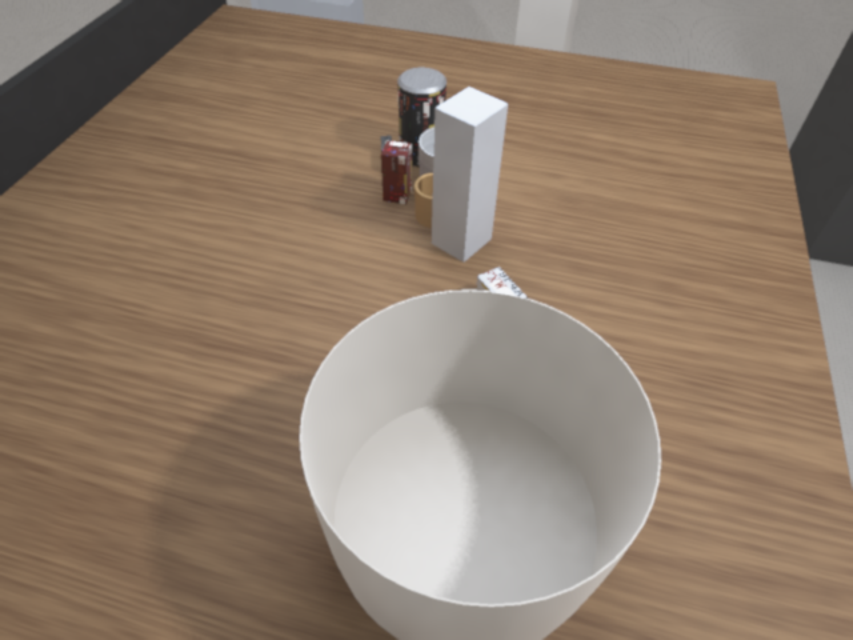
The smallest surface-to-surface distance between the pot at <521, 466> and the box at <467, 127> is 20.2 cm.
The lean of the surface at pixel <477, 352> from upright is 2°.
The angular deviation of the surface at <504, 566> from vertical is 90°.
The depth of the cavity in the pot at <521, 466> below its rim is 15.9 cm.
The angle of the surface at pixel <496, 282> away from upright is 90°.
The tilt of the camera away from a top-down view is 41°.
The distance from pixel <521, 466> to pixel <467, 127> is 34.4 cm.
